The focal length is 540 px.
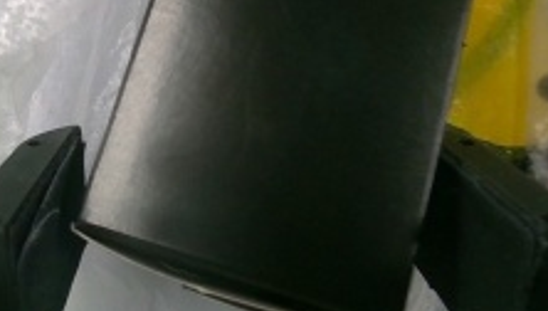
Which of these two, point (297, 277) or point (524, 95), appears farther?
point (524, 95)

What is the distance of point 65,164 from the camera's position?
8.2 cm

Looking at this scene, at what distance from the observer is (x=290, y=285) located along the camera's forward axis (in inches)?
2.88

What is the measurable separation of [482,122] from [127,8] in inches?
3.65

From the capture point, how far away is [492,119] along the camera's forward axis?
0.14m

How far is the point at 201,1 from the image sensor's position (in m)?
0.08

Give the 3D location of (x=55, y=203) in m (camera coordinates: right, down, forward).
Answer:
(-0.033, 0.007, 0.077)

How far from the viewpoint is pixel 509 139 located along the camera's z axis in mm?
137

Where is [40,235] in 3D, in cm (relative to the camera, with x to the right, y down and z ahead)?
(-3.2, 1.1, 7.1)

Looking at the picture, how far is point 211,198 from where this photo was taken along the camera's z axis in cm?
7.3

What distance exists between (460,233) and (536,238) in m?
0.01

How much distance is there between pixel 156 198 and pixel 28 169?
21mm

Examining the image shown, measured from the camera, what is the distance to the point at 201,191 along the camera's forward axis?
2.88 inches

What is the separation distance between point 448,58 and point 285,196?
0.099ft

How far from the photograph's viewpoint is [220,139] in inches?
2.92

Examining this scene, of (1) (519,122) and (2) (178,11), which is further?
(1) (519,122)

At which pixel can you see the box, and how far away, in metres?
(297, 67), 0.076 metres
